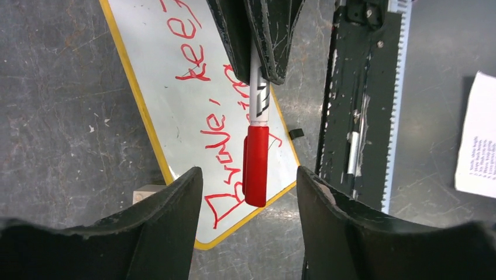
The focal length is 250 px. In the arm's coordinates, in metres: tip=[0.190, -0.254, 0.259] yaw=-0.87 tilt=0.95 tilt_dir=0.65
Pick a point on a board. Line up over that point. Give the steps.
Board: at (190, 93)
Spot straight below the gripper: (248, 172)
Error right in the picture: about -0.054 m
Error up in the picture: about 0.077 m
Picture right, in the arm's axes = (cos(yaw), sin(yaw)) = (cos(-0.87), sin(-0.87)) = (0.645, -0.764)
Picture up, in the arm's axes = (-sin(yaw), cos(yaw)) = (0.764, 0.645)
Move = error right * picture right + error up * picture up = -0.054 * (0.645, -0.764) + 0.077 * (0.764, 0.645) = (0.024, 0.091) m
Goal = tip + move = (0.190, -0.254) + (0.024, 0.091) = (0.214, -0.163) m
Length of the move = sqrt(0.024^2 + 0.091^2) = 0.094 m
Already lined up (within 0.02 m)? 0.094 >= 0.02, so no
